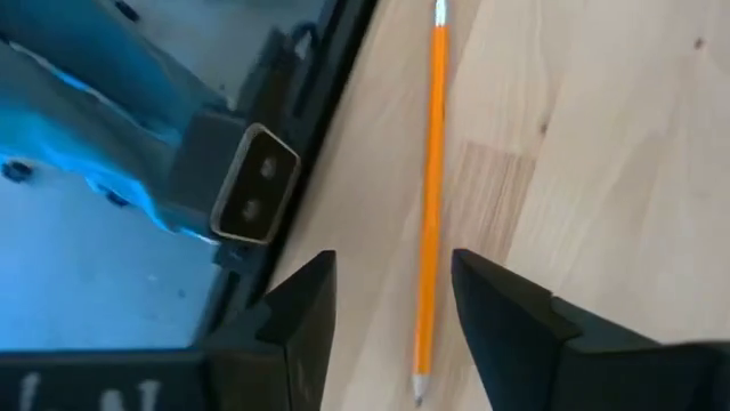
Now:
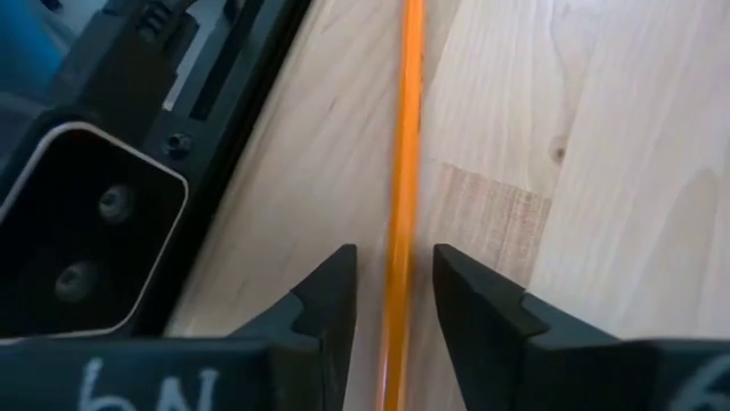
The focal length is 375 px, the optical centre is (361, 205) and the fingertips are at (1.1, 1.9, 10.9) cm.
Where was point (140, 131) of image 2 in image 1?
[275, 129]
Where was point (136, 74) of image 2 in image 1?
[274, 97]
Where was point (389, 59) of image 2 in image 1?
[422, 70]
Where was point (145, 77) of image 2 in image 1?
[277, 97]
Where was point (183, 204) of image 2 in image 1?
[294, 171]
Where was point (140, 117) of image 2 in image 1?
[276, 121]
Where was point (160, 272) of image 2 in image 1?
[281, 211]
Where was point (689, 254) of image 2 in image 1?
[634, 195]
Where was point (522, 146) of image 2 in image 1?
[517, 124]
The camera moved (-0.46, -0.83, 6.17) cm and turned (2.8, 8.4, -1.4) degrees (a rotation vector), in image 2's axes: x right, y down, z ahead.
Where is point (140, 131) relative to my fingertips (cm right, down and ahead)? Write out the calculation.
In image 1: (275, 129)
Lens distortion: small
Without the rotation = (275, 129) rotated by (-2.8, -8.4, 1.4) degrees = (218, 142)
Parallax in x = 218 − 140 = 78 px
Pixels from centre = 218 − 361 = -143 px
Depth = (focal length × move right − pixels from centre × move ahead) ÷ parallax = (375 × (-0.46) − (-143) × 6.17) ÷ 78 = (-172.5 − (-882.31)) ÷ 78 = 709.81 ÷ 78 = 9.1 cm
Right of the camera = (x − centre x) × depth ÷ focal length = (140 − 361) × 9.1 ÷ 375 = -5.4 cm
Down from the camera = (y − centre y) × depth ÷ focal length = (131 − 205) × 9.1 ÷ 375 = -1.8 cm
From the fingertips = (right, down, depth) − fingertips = (-5.4, -1.8, 9.1) − (1.1, 1.9, 10.9) = (-6.5, -3.7, -1.8) cm
If I closed now, would that point be between the fingertips? no
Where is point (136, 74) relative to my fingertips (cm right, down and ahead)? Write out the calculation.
In image 1: (274, 97)
Lens distortion: small
Without the rotation = (274, 97) rotated by (-2.8, -8.4, 1.4) degrees = (218, 109)
Parallax in x = 218 − 136 = 82 px
Pixels from centre = 218 − 361 = -143 px
Depth = (focal length × move right − pixels from centre × move ahead) ÷ parallax = (375 × (-0.46) − (-143) × 6.17) ÷ 82 = (-172.5 − (-882.31)) ÷ 82 = 709.81 ÷ 82 = 8.7 cm
Right of the camera = (x − centre x) × depth ÷ focal length = (136 − 361) × 8.7 ÷ 375 = -5.2 cm
Down from the camera = (y − centre y) × depth ÷ focal length = (74 − 205) × 8.7 ÷ 375 = -3.0 cm
From the fingertips = (right, down, depth) − fingertips = (-5.2, -3.0, 8.7) − (1.1, 1.9, 10.9) = (-6.3, -4.9, -2.2) cm
If I closed now, would that point be between the fingertips? no
